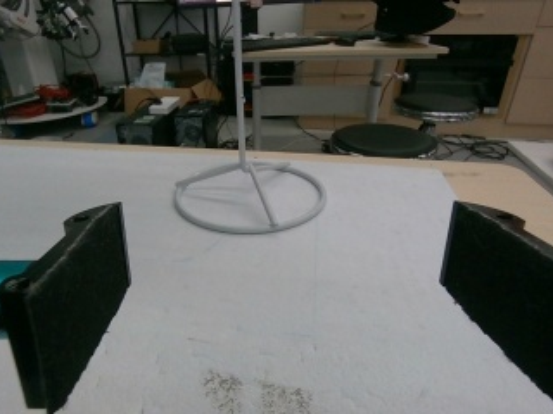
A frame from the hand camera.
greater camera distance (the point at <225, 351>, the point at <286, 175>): point at <286, 175>
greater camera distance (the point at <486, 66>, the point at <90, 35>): point at <90, 35>
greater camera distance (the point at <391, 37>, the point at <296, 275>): point at <391, 37>
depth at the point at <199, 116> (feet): 5.6
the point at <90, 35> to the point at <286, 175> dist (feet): 10.4
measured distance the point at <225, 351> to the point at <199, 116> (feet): 5.3
